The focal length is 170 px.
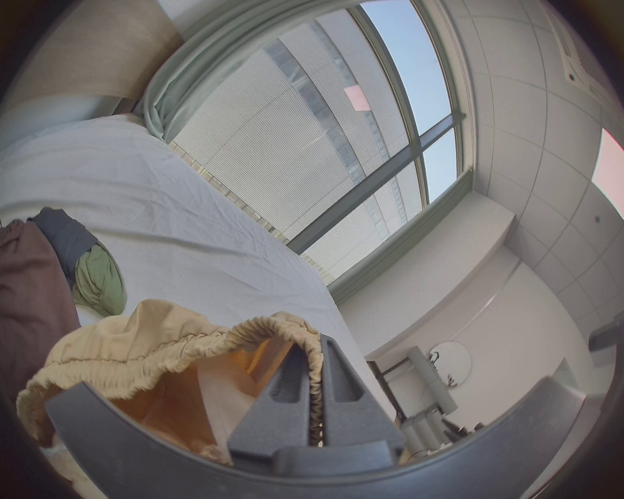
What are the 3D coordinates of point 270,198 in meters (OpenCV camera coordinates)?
(-0.320, -0.412, 1.290)

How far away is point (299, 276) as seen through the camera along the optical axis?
1.16 m

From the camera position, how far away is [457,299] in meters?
1.91

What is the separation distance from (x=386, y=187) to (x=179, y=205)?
1677 mm

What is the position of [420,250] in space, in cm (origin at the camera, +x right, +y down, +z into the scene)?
(143.9, 0.5, 198.3)

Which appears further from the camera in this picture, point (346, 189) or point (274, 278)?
point (346, 189)

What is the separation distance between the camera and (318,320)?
918 millimetres

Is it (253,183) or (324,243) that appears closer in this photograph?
(253,183)

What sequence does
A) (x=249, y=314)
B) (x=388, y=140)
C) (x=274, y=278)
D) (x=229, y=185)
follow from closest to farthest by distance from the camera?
(x=249, y=314), (x=274, y=278), (x=229, y=185), (x=388, y=140)

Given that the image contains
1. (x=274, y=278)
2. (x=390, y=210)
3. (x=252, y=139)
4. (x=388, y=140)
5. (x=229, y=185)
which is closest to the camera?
(x=274, y=278)

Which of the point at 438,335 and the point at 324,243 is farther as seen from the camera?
the point at 438,335

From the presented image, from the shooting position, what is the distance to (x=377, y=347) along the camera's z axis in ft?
5.64

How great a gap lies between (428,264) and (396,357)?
139.5 centimetres

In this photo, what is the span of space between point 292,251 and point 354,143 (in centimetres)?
106.5

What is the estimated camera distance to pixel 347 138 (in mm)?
1201

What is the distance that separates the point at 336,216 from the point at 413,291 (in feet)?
4.36

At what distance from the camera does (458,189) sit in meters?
1.76

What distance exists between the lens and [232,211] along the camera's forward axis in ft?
3.07

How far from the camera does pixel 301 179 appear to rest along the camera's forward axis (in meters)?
1.30

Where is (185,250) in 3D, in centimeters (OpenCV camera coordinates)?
(-38.0, 0.3, 43.5)

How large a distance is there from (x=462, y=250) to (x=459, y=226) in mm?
356

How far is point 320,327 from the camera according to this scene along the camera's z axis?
86.7 cm

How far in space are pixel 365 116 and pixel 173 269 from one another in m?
1.59
